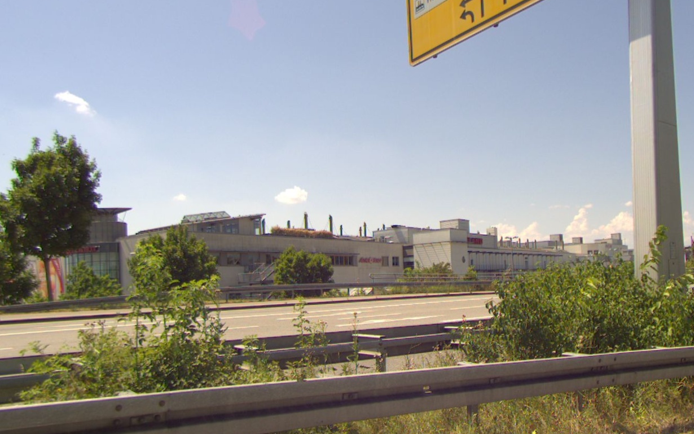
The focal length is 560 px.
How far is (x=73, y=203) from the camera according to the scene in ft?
86.2

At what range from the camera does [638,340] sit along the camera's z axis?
6.15 meters

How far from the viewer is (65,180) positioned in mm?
25634

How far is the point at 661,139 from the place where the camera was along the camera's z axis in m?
7.35

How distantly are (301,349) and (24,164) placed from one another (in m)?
26.6

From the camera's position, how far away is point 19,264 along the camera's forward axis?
3959 cm

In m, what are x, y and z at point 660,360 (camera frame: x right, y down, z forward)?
(3.18, 1.39, 5.37)

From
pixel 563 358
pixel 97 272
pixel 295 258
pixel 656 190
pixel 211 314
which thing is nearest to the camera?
pixel 211 314

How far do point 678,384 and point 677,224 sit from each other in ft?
8.49

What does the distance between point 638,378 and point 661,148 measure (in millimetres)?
3323

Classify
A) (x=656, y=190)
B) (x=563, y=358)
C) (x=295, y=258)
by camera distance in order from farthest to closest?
(x=295, y=258)
(x=656, y=190)
(x=563, y=358)

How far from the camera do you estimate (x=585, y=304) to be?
242 inches

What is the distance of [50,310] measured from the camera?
19296 mm

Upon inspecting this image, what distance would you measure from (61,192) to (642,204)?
24608 millimetres

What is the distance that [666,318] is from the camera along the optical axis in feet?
19.9

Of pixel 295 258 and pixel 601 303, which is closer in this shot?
pixel 601 303

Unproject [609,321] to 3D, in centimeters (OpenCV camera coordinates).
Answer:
(300, 115, 611)

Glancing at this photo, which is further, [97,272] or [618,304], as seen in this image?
[97,272]

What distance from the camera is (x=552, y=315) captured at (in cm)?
596

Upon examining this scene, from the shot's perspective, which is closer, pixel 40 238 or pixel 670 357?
pixel 670 357

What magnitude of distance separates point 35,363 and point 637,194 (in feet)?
28.9

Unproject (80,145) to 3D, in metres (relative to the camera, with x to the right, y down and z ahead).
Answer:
(-12.90, -3.23, 28.13)

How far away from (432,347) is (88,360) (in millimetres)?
5987
